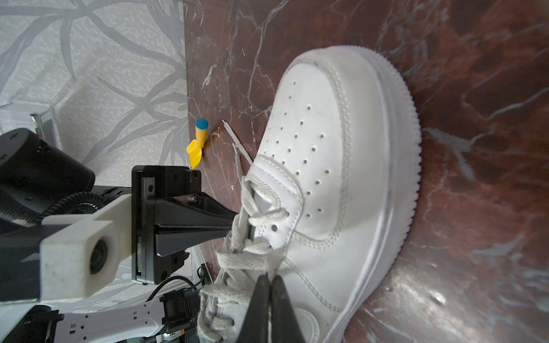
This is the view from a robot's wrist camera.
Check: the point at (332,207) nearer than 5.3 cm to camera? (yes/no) No.
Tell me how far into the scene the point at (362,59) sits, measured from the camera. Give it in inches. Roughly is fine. Depth: 4 in.
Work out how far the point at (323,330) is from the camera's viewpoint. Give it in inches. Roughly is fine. The camera is 5 in from the point at (323,330).
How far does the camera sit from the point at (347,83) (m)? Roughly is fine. Maybe 0.09 m.
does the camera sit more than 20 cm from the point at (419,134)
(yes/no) No.
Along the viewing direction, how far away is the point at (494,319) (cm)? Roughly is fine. It's 9 cm away.
